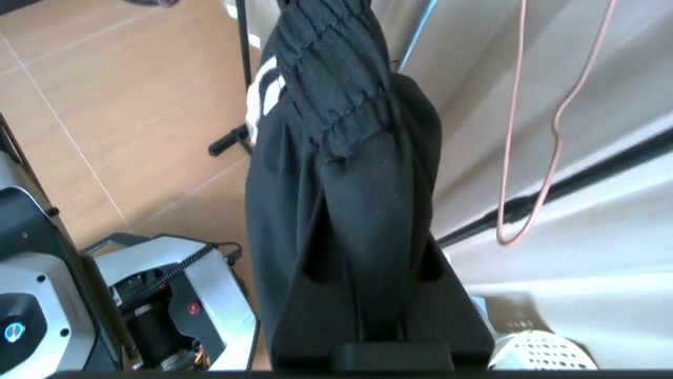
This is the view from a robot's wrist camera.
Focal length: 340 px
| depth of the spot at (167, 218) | 46 in |
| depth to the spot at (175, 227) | 46 in |
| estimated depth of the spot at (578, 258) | 28 in |
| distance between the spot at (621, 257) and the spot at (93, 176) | 59 in |
